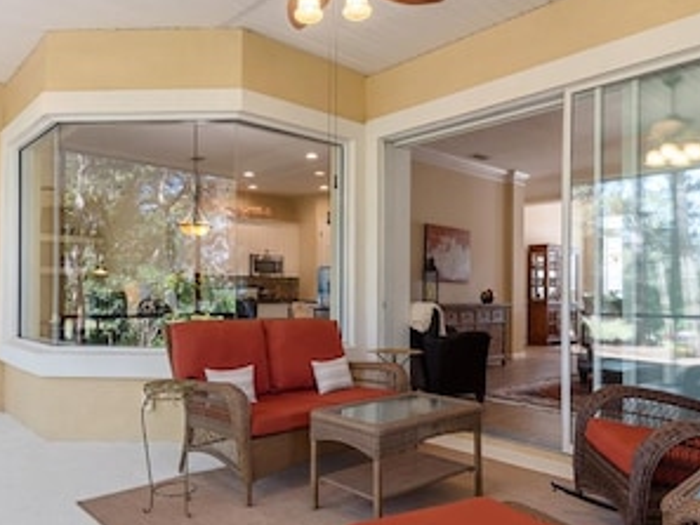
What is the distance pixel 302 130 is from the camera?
15.0ft

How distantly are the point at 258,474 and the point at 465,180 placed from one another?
6290 mm

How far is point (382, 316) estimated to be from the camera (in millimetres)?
4707

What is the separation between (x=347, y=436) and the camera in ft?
8.78

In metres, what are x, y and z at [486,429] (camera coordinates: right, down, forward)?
(1.01, 1.27, 4.41)

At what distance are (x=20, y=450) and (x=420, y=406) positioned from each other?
2.68 m

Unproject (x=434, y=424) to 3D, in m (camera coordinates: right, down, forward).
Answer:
(0.39, 0.79, 2.78)

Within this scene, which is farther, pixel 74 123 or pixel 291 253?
pixel 291 253

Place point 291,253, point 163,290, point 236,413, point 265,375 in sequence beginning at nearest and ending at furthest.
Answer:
1. point 236,413
2. point 265,375
3. point 163,290
4. point 291,253

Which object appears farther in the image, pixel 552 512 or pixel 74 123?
pixel 74 123

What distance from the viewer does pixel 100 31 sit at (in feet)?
13.4

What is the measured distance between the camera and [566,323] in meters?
3.80

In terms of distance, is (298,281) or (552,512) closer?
(552,512)

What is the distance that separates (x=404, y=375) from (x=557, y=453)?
1.06 m

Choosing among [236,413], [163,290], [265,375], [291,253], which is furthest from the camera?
[291,253]

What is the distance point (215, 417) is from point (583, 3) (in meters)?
3.22

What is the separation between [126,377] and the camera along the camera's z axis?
13.1 ft

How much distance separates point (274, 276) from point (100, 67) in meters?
2.09

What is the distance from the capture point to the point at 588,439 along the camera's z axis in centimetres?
271

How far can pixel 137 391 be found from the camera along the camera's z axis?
4015mm

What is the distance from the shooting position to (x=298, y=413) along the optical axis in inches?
123

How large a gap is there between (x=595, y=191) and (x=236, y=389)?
2.45 metres

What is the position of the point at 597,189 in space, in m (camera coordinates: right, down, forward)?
(1.48, -0.43, 3.68)
